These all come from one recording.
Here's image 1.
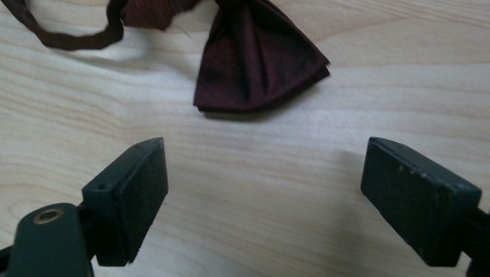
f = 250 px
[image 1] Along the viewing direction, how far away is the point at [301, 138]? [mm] 114 millimetres
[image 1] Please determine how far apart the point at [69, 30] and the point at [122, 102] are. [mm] 53 millimetres
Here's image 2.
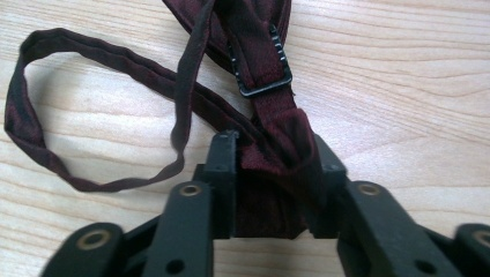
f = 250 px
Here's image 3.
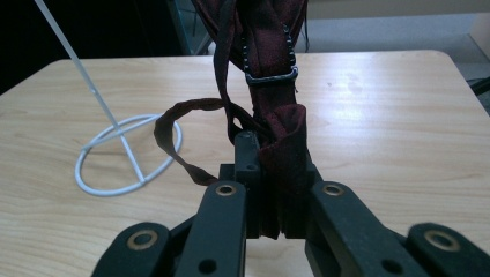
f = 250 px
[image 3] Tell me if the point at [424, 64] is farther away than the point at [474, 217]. yes
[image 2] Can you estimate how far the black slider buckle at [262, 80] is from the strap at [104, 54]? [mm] 82 millimetres
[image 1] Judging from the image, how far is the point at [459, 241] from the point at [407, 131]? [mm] 57 millimetres
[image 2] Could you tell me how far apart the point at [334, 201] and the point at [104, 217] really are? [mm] 96 millimetres
